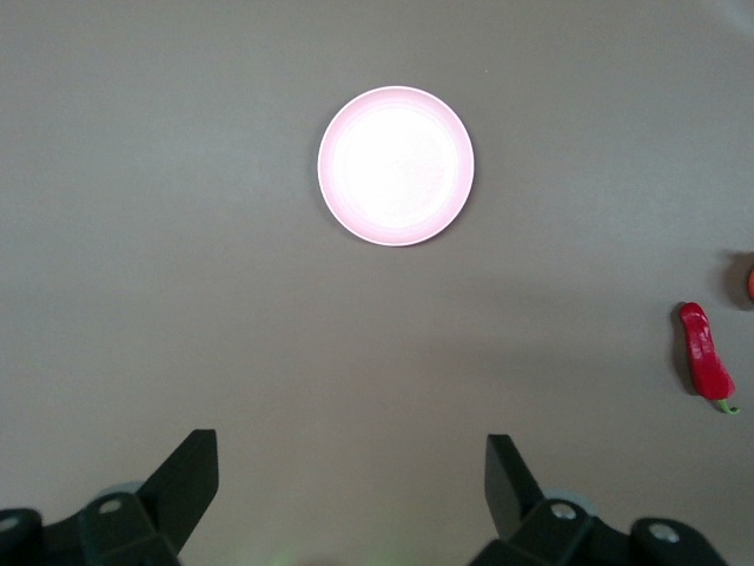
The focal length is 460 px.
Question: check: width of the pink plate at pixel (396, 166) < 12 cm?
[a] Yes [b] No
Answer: [b]

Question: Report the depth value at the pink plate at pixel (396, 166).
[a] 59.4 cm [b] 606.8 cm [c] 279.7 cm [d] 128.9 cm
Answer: [a]

